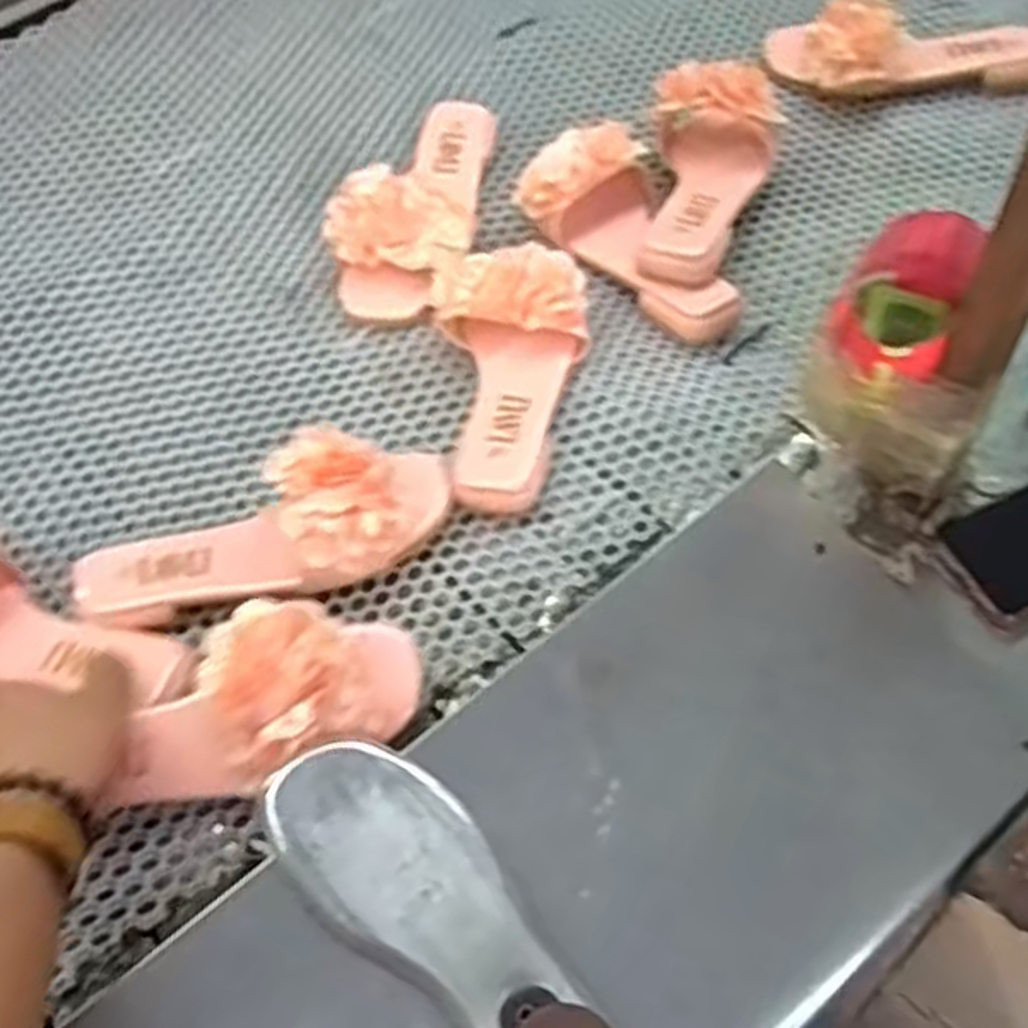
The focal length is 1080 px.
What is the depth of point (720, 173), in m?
0.788
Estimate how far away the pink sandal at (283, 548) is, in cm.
68.4
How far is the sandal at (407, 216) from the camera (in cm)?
84.1
